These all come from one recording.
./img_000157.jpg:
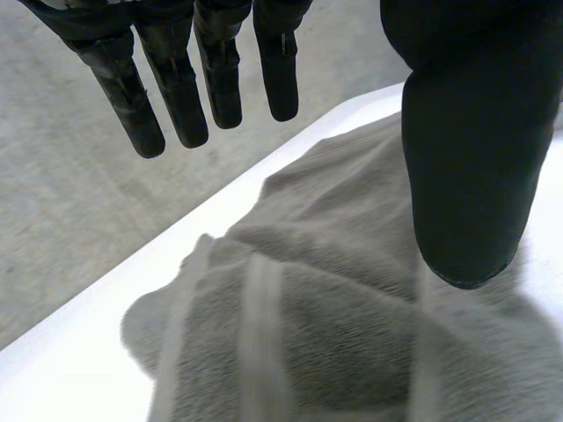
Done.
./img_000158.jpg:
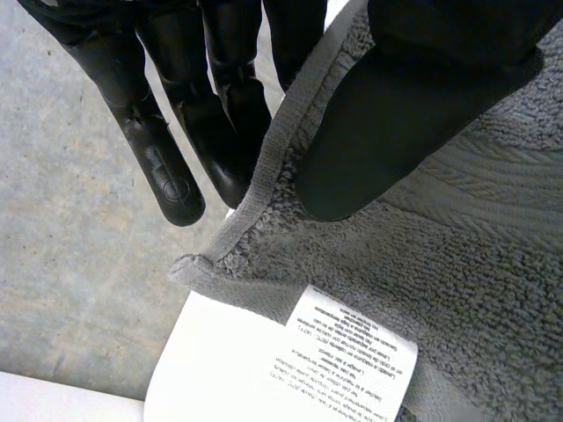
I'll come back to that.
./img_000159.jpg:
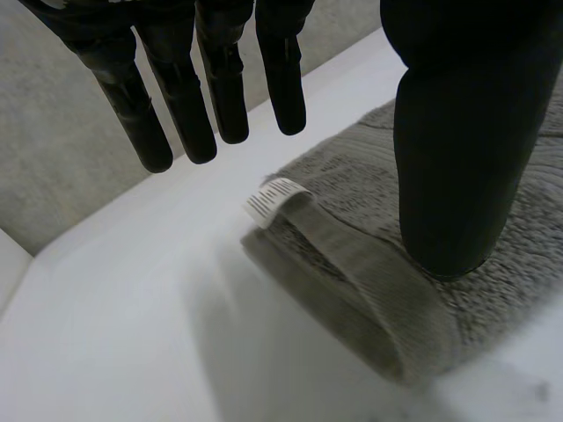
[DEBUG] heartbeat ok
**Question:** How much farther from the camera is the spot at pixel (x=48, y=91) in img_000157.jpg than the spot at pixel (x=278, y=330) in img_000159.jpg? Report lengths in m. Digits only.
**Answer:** 0.424

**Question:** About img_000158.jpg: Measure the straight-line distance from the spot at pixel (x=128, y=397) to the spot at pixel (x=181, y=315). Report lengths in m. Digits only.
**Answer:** 0.157

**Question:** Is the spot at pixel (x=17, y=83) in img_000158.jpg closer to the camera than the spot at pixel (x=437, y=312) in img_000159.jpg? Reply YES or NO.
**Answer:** NO

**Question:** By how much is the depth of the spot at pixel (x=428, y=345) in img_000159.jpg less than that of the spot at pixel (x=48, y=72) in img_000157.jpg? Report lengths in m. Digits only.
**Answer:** 0.467

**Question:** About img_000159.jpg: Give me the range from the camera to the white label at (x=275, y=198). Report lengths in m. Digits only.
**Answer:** 0.227

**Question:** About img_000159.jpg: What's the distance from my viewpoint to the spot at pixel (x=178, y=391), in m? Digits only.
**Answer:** 0.168

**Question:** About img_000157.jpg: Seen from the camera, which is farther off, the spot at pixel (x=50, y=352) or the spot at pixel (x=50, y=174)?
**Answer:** spot at pixel (x=50, y=174)

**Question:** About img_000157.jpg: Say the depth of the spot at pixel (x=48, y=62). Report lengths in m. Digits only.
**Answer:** 0.590

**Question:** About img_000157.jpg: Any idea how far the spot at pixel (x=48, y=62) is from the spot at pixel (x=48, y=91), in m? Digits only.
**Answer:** 0.050

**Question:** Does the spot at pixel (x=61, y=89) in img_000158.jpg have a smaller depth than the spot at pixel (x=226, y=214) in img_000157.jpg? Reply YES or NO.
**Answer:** YES

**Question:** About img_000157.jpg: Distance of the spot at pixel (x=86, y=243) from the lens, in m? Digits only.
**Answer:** 0.634

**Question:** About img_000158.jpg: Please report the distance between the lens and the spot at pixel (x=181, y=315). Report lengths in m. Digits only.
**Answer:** 0.563

